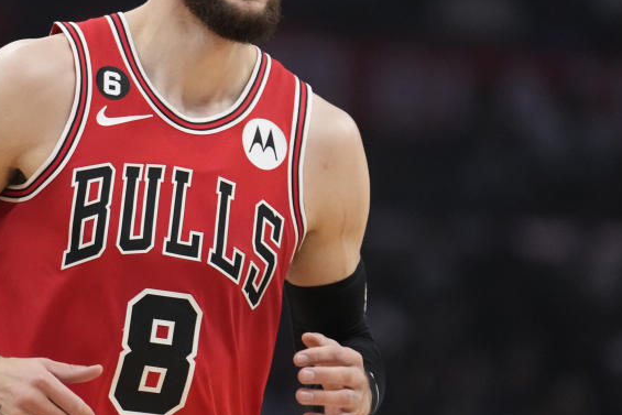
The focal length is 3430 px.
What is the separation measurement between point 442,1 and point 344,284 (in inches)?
1168

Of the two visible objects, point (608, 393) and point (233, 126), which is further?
point (608, 393)

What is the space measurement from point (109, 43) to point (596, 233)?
24823 mm

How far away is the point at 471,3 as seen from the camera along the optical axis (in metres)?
36.7

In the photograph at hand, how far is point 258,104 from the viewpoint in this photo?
7079 mm

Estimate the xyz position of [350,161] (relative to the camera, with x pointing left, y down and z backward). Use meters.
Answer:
(-0.08, -0.10, -7.21)

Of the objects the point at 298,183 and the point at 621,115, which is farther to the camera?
the point at 621,115

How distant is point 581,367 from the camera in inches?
1157

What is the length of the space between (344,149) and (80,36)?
646mm

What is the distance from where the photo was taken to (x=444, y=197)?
32.1m

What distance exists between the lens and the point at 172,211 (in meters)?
6.65

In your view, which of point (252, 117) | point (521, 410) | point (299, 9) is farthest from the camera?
point (299, 9)

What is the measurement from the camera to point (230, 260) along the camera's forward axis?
671 cm

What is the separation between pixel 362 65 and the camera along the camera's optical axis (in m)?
32.8

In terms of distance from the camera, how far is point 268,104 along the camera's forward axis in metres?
7.10

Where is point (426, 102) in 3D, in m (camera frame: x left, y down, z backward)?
(-1.11, -1.00, -32.97)

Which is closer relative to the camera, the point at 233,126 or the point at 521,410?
the point at 233,126

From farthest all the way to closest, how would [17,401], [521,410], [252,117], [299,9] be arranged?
[299,9] → [521,410] → [252,117] → [17,401]

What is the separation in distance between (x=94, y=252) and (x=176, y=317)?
0.21m

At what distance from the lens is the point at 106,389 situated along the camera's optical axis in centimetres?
651

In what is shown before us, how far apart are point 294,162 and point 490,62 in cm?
2583

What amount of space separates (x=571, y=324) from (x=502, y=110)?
3.44 m

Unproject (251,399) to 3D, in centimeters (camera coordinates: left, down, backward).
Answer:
(12, 39, -698)
